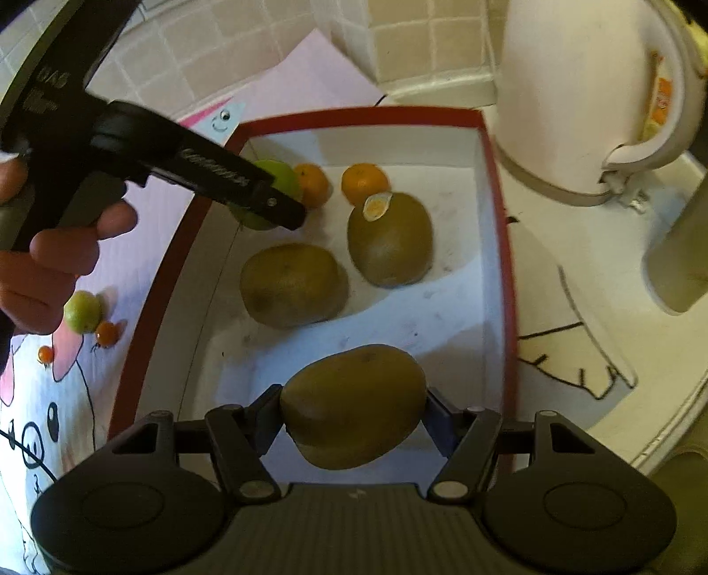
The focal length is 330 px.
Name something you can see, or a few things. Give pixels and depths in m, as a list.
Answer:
- sticker [377, 207]: 0.203 m
- plain kiwi [292, 285]: 0.195 m
- brown kiwi [354, 405]: 0.110 m
- small green fruit [83, 312]: 0.254 m

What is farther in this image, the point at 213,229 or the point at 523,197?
the point at 523,197

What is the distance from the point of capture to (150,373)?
190mm

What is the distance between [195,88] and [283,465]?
1.683 ft

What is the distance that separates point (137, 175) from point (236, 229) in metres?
0.157

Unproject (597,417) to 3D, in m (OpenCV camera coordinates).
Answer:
(0.160, 0.068, 0.168)

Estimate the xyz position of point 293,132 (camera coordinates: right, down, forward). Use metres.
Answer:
(-0.057, -0.166, 0.265)

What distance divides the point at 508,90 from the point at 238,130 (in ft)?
0.858

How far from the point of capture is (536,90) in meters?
0.204

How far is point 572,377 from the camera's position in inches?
6.99

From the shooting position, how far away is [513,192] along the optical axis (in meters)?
0.284

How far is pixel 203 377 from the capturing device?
229 millimetres

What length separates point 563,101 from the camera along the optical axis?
0.621 ft

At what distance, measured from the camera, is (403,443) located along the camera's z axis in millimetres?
188

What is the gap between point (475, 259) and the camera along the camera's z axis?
0.233m

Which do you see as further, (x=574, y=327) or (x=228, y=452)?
(x=574, y=327)

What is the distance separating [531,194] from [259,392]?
0.303m
